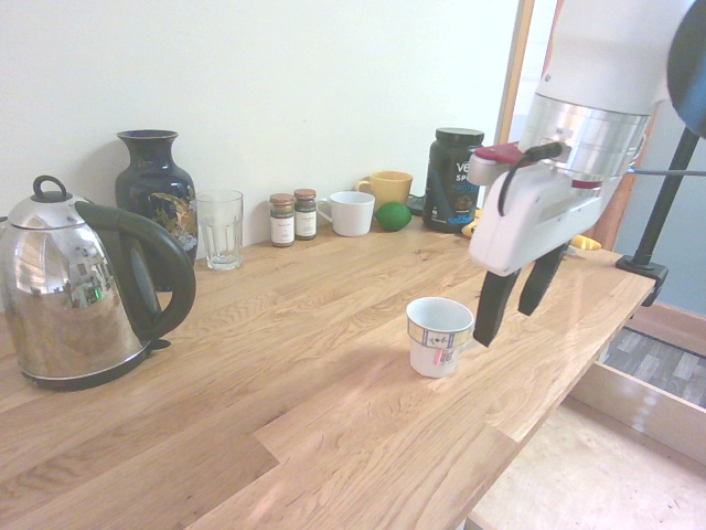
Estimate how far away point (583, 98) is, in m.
0.311
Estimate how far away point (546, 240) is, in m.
0.359
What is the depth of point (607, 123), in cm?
31.0
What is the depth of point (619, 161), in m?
0.325
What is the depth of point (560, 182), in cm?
32.2
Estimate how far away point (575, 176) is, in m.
0.340
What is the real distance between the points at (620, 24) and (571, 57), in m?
0.035
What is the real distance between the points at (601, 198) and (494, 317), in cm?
16.1
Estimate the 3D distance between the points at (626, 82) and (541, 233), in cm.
11.8
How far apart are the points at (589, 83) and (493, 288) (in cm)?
17.5
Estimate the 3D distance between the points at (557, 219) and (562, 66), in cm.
11.6
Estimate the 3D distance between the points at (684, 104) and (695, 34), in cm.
3.4
